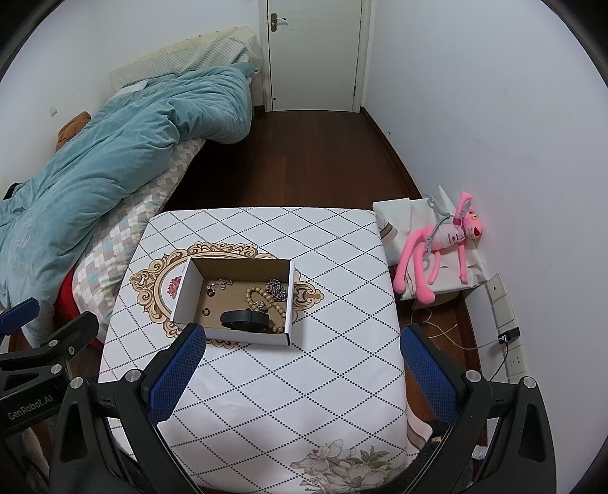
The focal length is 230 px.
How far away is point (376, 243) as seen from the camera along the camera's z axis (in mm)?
469

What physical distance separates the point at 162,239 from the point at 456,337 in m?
1.040

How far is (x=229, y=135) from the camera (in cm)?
97.1

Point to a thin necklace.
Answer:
(220,285)

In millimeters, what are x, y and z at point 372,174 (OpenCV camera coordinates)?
(428, -512, 1334)

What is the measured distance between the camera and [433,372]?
0.240 feet

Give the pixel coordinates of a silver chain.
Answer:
[276,288]

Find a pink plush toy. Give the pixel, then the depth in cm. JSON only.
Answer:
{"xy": [441, 246], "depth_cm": 73.1}

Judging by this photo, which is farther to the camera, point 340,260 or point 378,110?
point 378,110

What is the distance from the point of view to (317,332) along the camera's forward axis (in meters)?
0.365

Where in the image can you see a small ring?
[205, 312]

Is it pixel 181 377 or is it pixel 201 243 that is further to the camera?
pixel 201 243

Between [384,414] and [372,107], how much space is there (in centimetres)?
208.0

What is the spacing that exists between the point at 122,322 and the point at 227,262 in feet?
0.873

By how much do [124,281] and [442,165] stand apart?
3.933 ft

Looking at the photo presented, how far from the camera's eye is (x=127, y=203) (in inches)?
20.27

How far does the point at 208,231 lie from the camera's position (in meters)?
0.485

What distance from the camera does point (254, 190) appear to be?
1235mm

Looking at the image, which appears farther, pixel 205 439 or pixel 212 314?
pixel 212 314

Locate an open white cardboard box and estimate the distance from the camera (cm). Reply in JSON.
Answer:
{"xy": [181, 288], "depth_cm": 33.1}

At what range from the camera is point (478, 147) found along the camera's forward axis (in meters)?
0.587

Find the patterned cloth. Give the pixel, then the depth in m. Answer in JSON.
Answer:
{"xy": [304, 379], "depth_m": 0.321}

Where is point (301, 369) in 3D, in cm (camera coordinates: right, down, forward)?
(-0.1, 17.0, 33.0)
